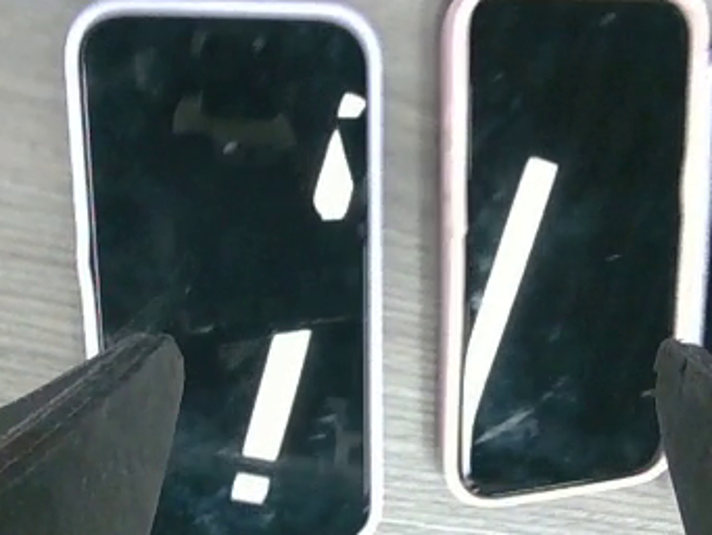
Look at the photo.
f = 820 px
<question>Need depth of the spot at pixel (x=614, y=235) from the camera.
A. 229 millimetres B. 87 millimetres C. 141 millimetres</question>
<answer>A</answer>
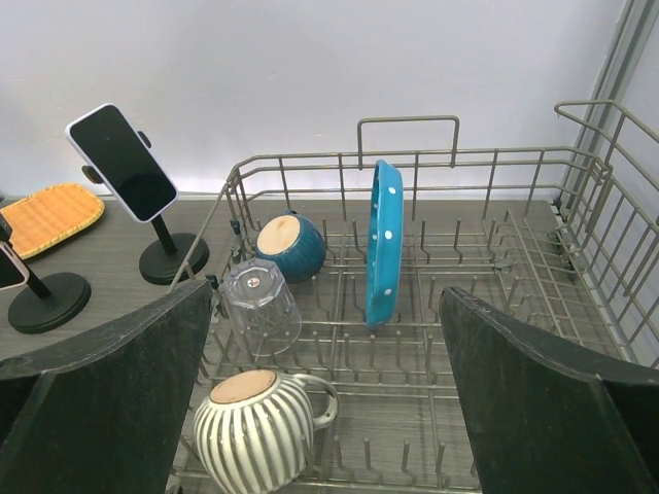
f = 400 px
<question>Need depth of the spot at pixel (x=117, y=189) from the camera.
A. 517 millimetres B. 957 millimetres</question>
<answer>A</answer>
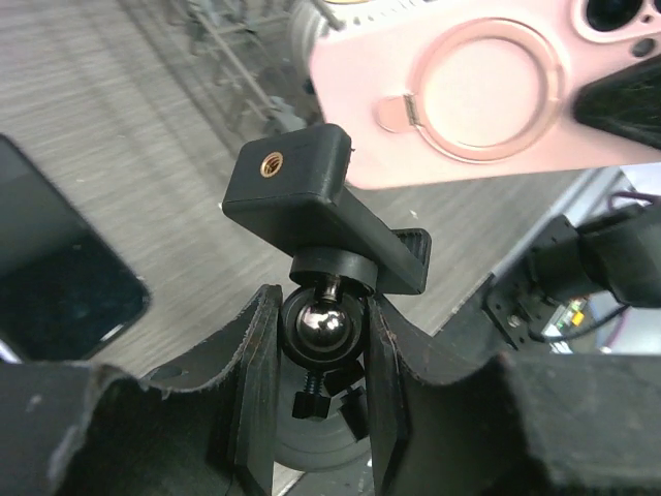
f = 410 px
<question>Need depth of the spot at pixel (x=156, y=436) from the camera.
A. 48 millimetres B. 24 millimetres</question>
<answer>A</answer>
